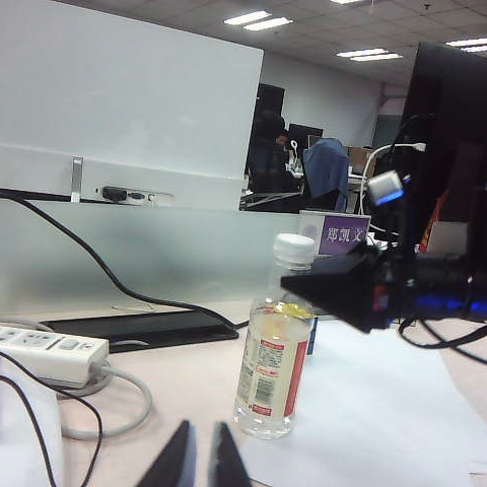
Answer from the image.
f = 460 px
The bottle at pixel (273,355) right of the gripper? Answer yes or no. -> yes
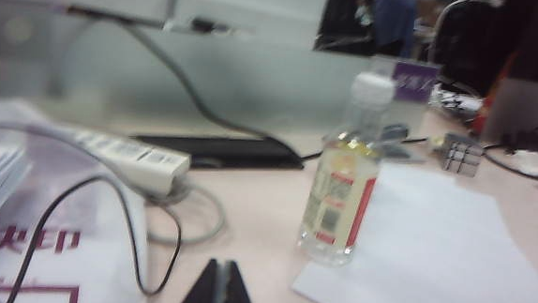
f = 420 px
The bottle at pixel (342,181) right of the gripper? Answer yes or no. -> yes
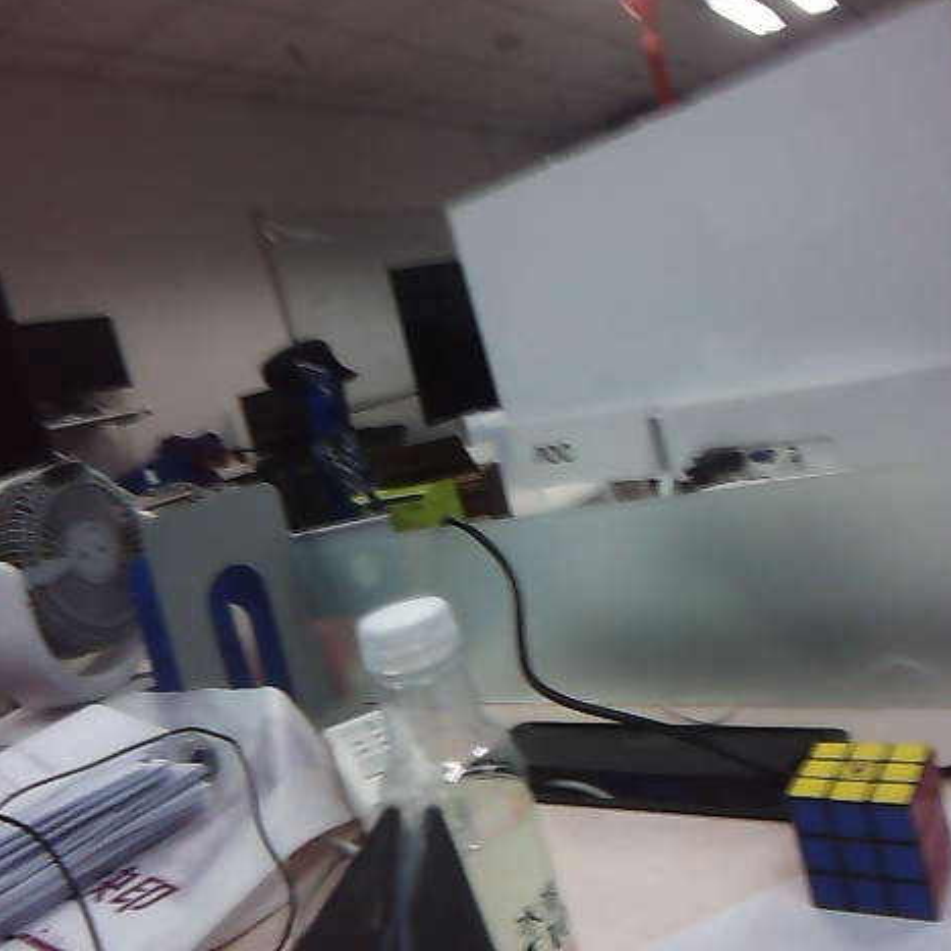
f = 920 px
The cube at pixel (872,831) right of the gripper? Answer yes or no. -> yes
